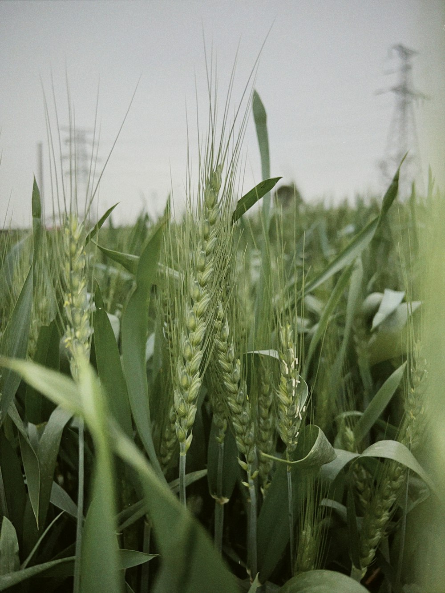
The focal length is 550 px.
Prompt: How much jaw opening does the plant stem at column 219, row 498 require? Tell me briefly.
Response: 0.3 centimetres wide.

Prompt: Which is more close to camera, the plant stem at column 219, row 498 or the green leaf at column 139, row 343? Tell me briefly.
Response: Looks like the green leaf.

